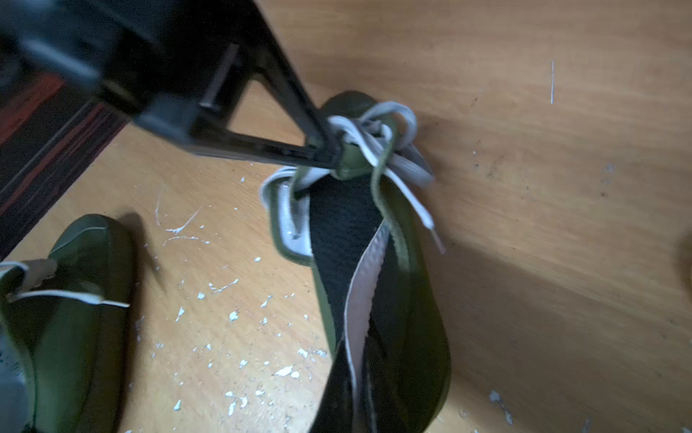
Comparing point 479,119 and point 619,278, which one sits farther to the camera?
point 479,119

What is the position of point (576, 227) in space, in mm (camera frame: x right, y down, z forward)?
(160, 9, 170)

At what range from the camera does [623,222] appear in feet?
0.532

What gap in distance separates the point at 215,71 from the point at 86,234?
338 mm

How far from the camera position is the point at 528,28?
256 mm

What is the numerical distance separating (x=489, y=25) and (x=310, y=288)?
0.331 metres

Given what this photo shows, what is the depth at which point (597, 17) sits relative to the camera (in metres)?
0.236

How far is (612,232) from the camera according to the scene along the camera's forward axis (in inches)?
6.38

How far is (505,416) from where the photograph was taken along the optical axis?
0.143 meters

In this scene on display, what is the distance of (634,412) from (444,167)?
0.177 metres

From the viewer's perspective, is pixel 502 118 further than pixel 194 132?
Yes

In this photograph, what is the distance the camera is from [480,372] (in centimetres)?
15.5

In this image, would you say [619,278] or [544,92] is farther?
[544,92]

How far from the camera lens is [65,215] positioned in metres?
0.405

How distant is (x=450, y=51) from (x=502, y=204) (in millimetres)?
187

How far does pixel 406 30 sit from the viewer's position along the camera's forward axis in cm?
31.7

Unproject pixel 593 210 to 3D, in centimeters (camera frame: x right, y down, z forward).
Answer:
(17.3, -0.3, 17.0)
